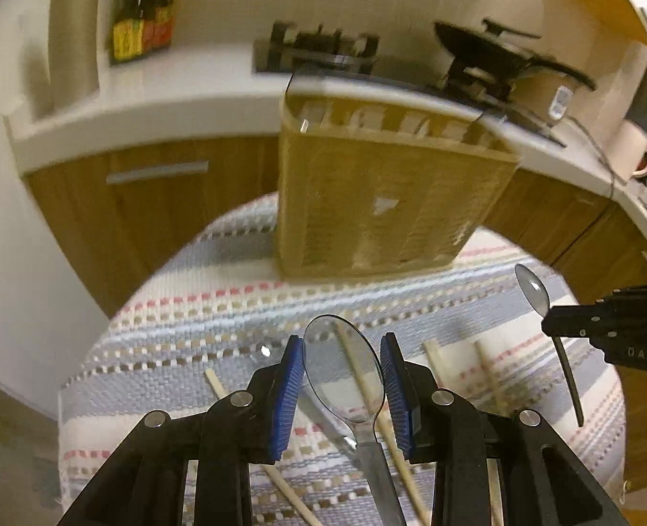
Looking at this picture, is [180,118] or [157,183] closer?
[180,118]

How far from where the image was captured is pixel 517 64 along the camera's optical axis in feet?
1.41

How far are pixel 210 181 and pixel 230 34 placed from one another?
58.6cm

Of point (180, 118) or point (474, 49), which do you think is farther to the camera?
point (474, 49)

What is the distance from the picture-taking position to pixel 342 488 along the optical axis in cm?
15.1

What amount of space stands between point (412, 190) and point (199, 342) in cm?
19.0

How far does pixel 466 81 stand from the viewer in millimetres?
552

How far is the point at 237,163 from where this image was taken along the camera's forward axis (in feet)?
1.08

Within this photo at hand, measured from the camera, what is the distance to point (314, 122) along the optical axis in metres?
0.20

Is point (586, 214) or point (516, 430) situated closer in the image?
point (516, 430)

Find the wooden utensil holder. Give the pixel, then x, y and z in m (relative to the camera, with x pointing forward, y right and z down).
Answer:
(381, 193), at (0.184, 0.038, -0.045)

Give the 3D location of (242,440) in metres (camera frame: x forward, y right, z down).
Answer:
(0.064, -0.022, 0.045)

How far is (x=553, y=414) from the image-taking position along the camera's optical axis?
0.621ft

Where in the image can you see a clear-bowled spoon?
[344,371]

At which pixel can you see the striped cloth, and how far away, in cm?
(177, 336), 20.4 cm

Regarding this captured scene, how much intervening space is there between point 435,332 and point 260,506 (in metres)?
0.20

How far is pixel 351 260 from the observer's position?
238mm

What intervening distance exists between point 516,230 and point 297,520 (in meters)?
0.71

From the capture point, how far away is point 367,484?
0.15 meters

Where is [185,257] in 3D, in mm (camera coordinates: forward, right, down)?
(251, -129, -6)
